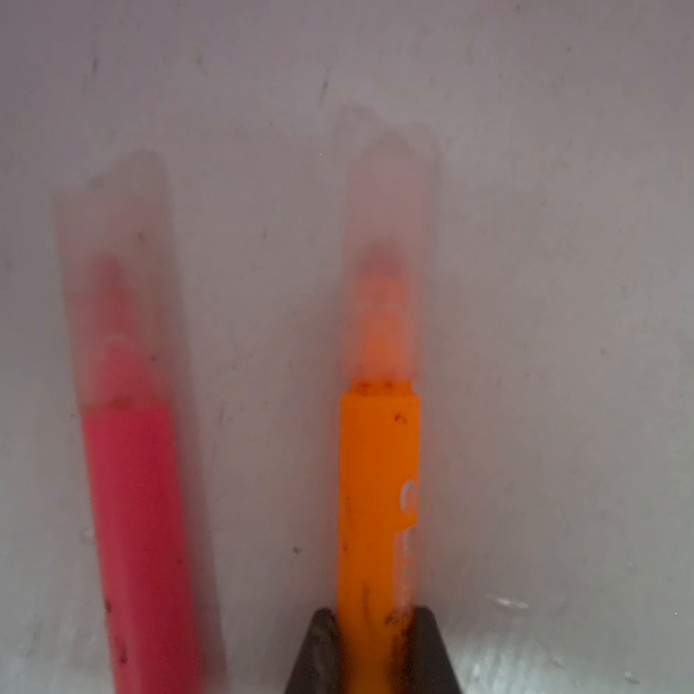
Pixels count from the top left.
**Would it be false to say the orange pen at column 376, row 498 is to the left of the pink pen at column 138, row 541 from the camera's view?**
yes

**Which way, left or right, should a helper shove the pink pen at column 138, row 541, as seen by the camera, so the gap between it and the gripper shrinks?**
right

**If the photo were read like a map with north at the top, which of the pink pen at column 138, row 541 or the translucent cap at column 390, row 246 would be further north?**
the translucent cap

